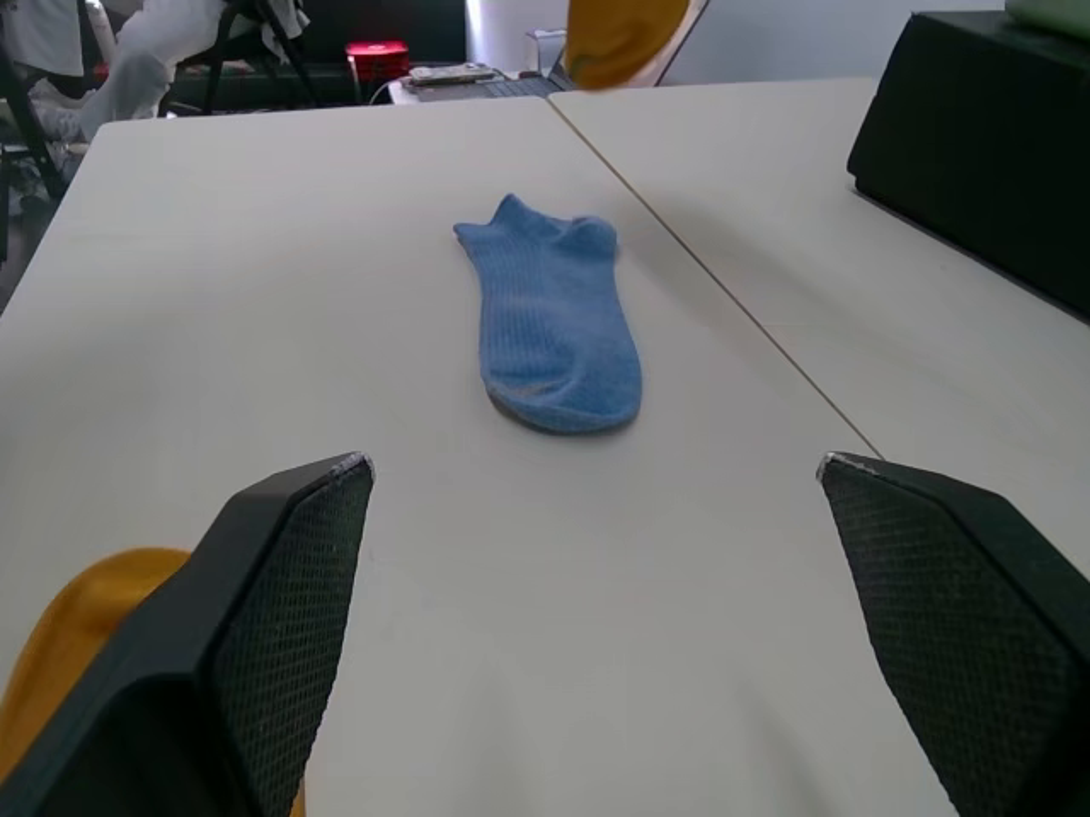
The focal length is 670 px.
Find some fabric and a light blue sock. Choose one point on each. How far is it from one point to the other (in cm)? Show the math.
Fabric: pixel (615, 34), depth ≈ 37.0 cm
Light blue sock: pixel (557, 349), depth ≈ 32.2 cm
Gap in the image plane ≈ 18.4 cm
Depth gap = 37.0 − 32.2 = 4.8 cm
Total distance = √(gap in the image plane² + depth gap²) = √(18.4² + 4.8²) = 19.0 cm
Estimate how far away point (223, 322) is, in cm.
34.5
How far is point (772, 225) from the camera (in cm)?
45.6
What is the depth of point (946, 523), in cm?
7.2
